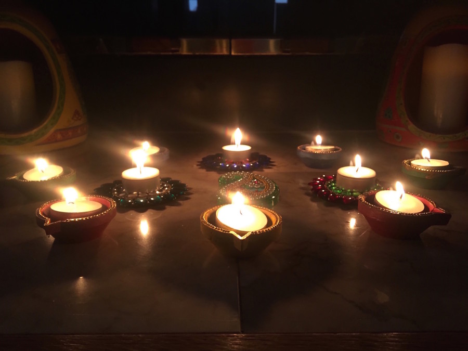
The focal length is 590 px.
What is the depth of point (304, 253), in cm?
46.3
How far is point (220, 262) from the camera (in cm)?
44.9
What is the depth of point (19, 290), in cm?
41.6
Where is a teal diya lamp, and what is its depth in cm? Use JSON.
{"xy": [430, 171], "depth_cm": 58.4}
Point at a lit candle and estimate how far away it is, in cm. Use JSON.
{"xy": [74, 206], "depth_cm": 47.7}
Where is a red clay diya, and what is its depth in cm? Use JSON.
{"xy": [400, 219], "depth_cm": 46.0}
